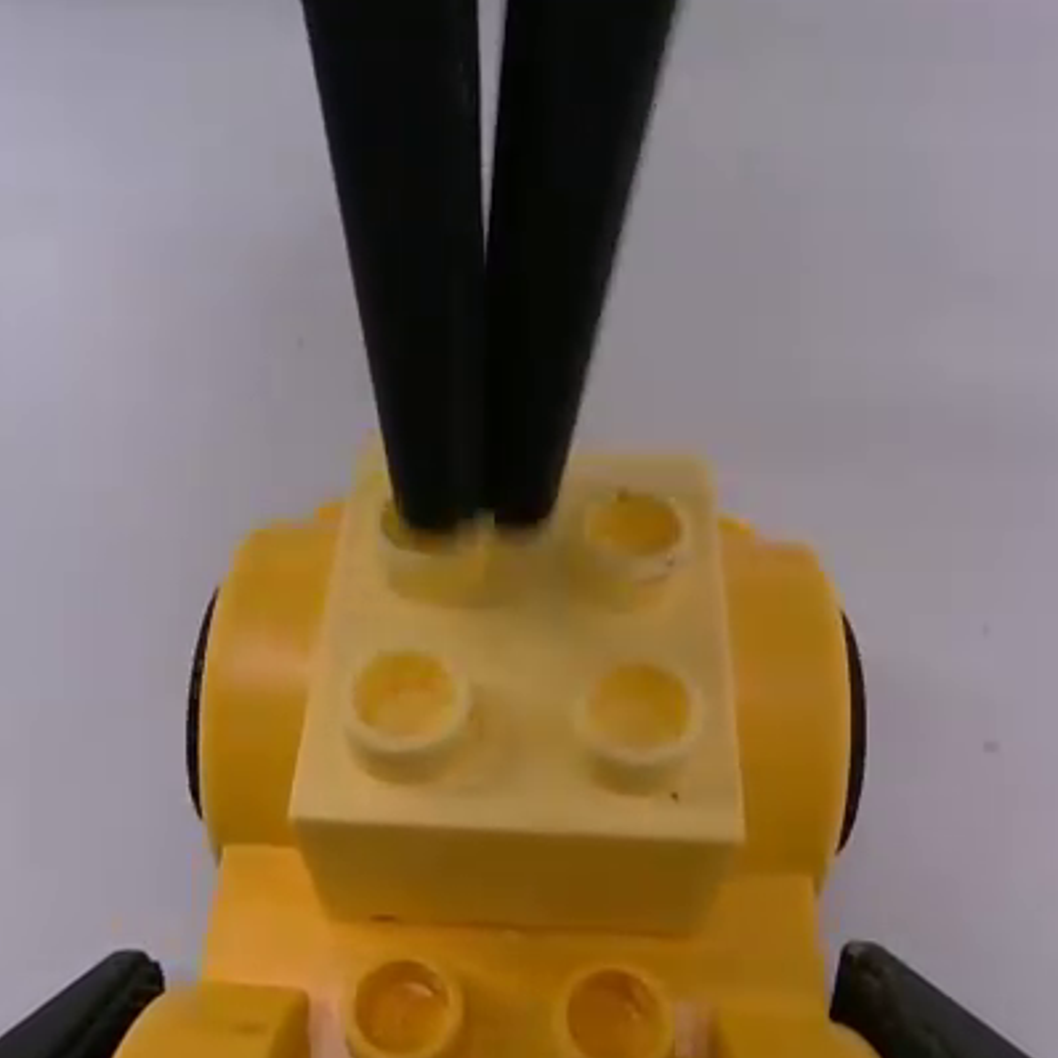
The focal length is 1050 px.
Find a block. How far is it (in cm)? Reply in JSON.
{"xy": [522, 708], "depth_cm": 7.7}
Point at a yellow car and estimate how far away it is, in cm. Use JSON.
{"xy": [256, 907], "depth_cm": 8.8}
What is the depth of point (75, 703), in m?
0.14
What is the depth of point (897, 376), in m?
0.16
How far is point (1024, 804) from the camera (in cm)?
12.4
